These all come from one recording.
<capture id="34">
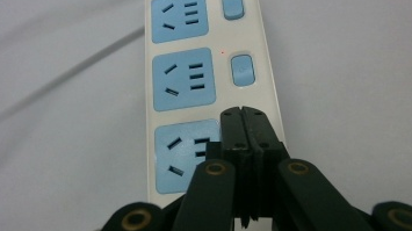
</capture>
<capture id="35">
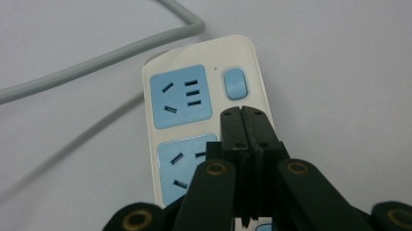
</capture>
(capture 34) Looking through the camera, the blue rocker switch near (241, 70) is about 5 in away.
